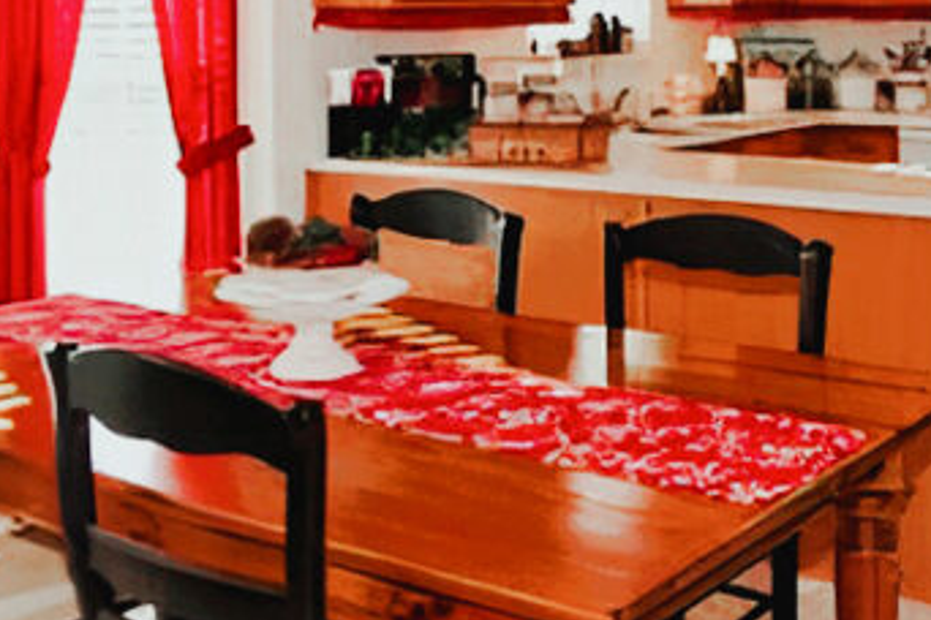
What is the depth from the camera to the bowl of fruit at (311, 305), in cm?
248.0
